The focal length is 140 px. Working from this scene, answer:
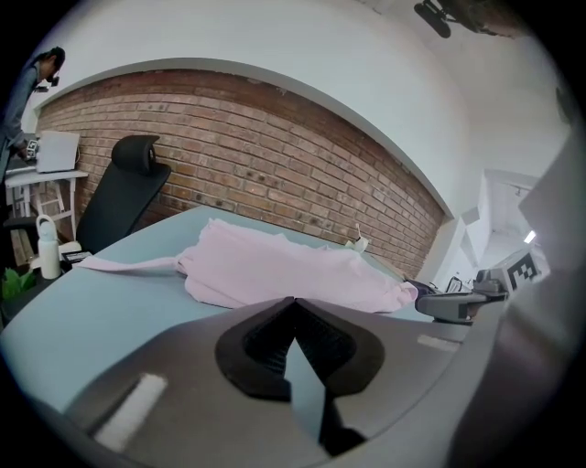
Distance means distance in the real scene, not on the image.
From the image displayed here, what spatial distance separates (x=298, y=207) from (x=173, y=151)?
70.6 cm

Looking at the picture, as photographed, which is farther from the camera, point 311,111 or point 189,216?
point 311,111

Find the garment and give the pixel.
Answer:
(275, 271)

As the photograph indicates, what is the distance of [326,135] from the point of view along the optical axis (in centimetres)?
63.2

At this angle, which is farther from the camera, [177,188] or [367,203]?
[367,203]

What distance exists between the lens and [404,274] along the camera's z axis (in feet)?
2.17

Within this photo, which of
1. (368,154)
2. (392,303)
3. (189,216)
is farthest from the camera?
(368,154)

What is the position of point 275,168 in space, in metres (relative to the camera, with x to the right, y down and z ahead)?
(-0.080, -0.311, 0.637)

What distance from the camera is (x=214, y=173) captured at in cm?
58.2

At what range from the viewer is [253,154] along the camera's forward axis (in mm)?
595

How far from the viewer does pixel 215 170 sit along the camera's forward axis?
579 millimetres

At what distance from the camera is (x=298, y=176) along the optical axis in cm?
67.3

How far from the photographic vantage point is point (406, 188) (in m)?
0.84

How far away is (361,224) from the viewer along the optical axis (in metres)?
0.84

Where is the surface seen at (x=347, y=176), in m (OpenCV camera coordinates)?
(0.319, -0.315, 0.725)

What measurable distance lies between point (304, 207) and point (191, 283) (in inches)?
25.13

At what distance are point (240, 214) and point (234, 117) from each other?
48.3cm

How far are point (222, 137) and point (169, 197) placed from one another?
1.315 feet
